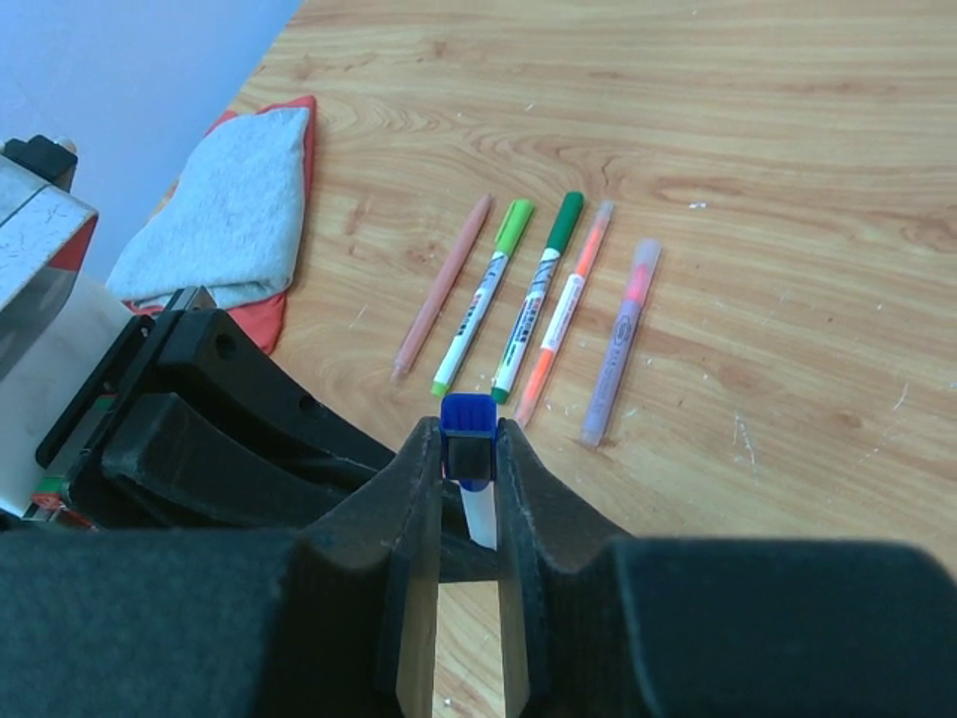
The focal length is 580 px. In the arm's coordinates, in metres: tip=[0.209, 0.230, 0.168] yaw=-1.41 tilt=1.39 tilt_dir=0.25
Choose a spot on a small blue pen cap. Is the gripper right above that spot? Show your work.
Small blue pen cap: pixel (470, 415)
Spot straight below the gripper: (612, 543)
Offset right in the image ≈ 0.011 m (measured in the arm's xy plane; from this camera angle, the point appears left of the landing spot)
Offset up in the image ≈ -0.002 m
Image right, in the arm's axes = (cos(yaw), sin(yaw)) = (cos(-1.41), sin(-1.41)) = (0.160, -0.987)
Image up, in the arm's axes = (-sin(yaw), cos(yaw)) = (0.987, 0.160)
Move = offset right · image right + offset up · image up = 0.011 · (0.160, -0.987) + (-0.002) · (0.987, 0.160) = (0.000, -0.011) m
Target = tip + move = (0.209, 0.230) + (0.000, -0.011) = (0.209, 0.219) m
Length of the move = √(0.000² + (-0.011)²) = 0.011 m
Lined up (within 0.02 m)? 0.011 < 0.02, so yes
